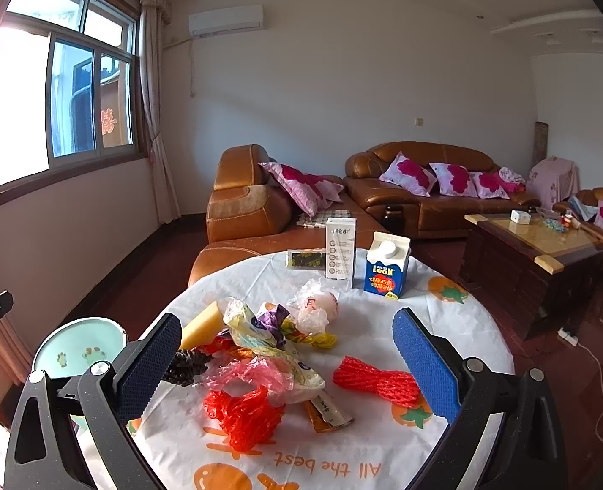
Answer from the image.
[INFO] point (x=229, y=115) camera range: 247.5 centimetres
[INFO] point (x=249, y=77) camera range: 233.9 centimetres
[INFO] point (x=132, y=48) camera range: 163.0 centimetres
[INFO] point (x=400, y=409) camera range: 25.0 centimetres
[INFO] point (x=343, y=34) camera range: 219.8 centimetres
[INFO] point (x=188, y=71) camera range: 219.5 centimetres
